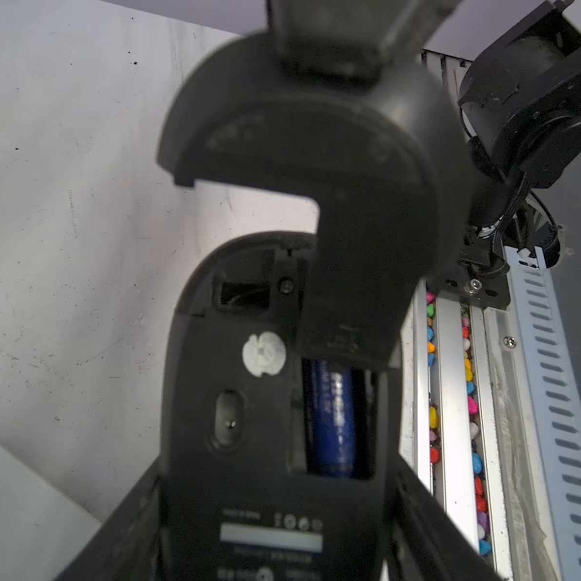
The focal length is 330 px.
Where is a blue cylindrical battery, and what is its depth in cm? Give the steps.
Position in the image: (328, 386)
Opposite edges: (306, 420), (354, 417)
Size in the image = √((354 − 306)² + (420 − 417)²) = 48 px
Real size ≈ 1.1 cm
Depth = focal length × real size ÷ size in the image = 330 × 1.1 ÷ 48 = 7.6 cm
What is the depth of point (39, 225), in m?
0.276
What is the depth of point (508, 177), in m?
0.242
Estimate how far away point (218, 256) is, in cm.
8.5
